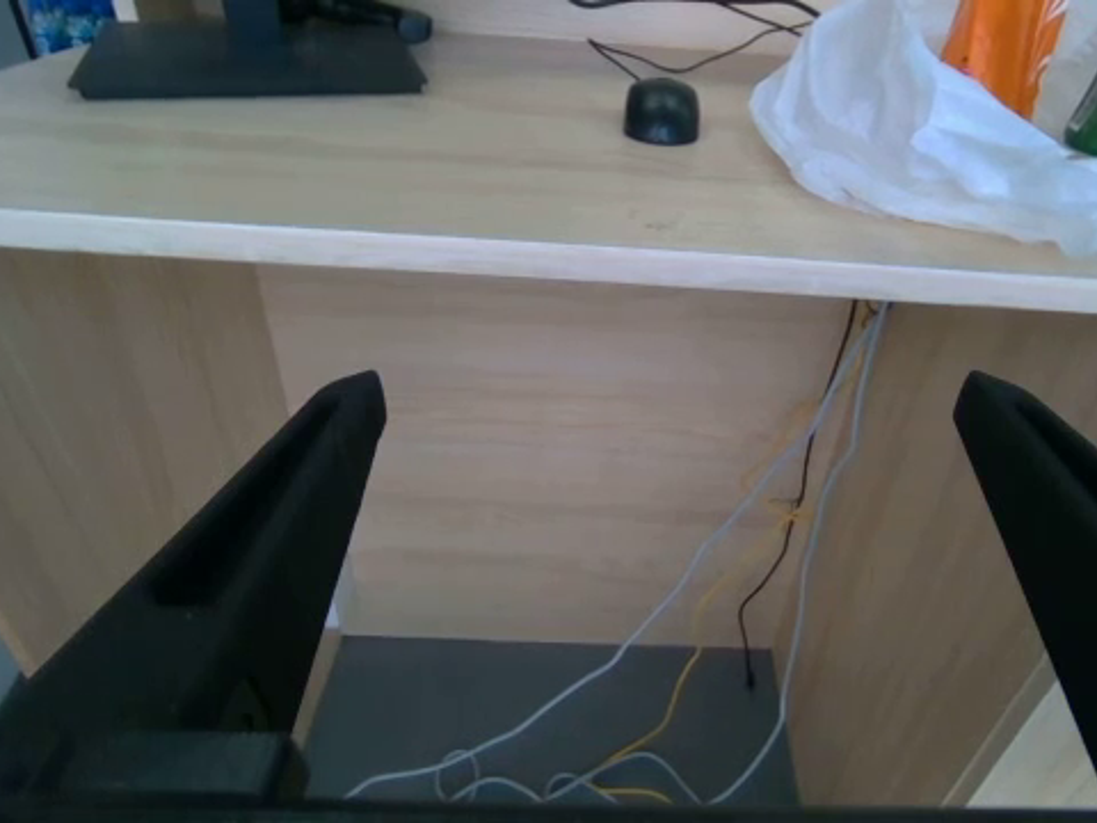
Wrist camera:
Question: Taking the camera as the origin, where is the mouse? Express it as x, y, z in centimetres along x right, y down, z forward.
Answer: (2.4, -20.4, 48.8)

